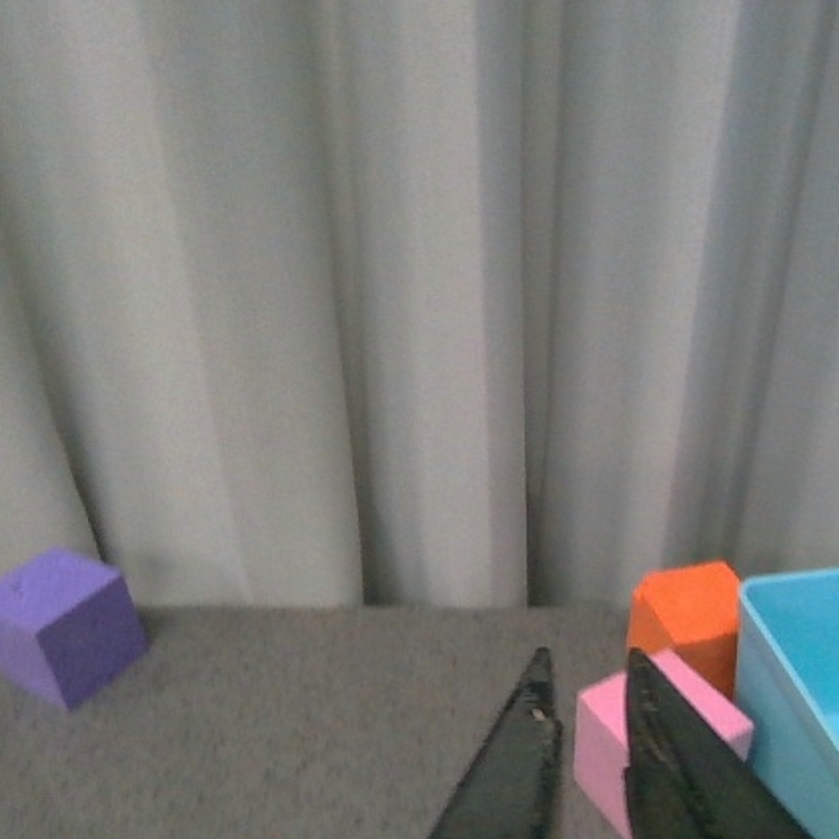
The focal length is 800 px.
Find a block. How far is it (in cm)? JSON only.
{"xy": [685, 609], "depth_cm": 43.9}
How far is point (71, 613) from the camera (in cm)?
44.2
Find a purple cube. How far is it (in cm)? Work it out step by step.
Pixel: (57, 621)
Opposite edges: (25, 563), (99, 687)
Span in the image = √((99 − 25)² + (687 − 563)²) = 144 px
True span ≈ 8.6 cm
Distance from the camera = focal length × true span / span in the image = 800 × 8.6 / 144 = 47.8 cm
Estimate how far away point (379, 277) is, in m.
0.460
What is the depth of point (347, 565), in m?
0.539
